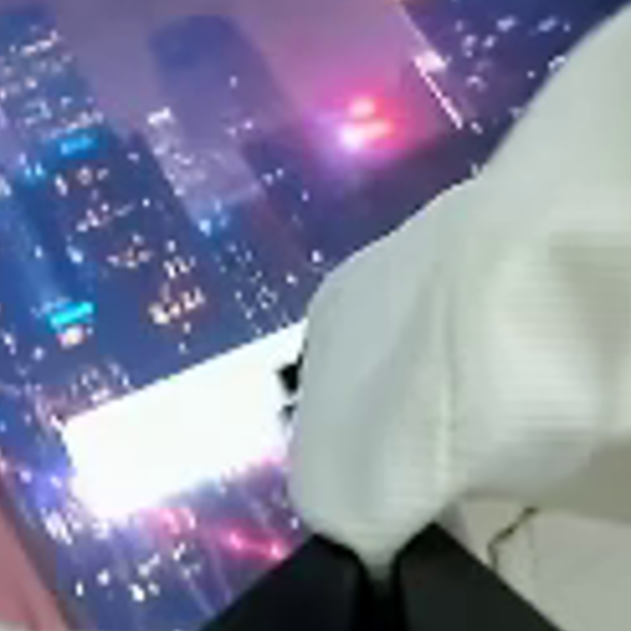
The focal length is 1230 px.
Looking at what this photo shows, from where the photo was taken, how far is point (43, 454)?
57.9cm

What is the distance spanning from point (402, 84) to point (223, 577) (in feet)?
0.97

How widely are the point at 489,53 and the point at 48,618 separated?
1.285 ft

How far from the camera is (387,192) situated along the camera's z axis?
65.7 centimetres

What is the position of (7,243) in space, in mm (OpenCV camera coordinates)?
(-156, -36, 631)

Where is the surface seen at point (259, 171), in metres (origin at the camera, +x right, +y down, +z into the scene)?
(-0.030, -0.076, 0.660)

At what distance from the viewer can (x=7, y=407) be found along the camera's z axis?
0.59 metres

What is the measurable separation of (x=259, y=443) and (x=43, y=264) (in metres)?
0.15

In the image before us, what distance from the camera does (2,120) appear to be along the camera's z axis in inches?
26.21

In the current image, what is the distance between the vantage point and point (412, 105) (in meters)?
0.69

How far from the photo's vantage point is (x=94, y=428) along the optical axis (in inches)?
23.09

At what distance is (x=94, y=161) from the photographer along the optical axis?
2.160 feet

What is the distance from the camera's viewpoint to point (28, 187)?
64.9cm

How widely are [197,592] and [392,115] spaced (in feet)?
0.93

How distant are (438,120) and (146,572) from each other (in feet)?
0.97

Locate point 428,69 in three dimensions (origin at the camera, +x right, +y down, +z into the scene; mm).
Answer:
(64, -139, 698)

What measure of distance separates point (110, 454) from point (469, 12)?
1.095 feet

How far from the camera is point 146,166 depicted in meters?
0.66
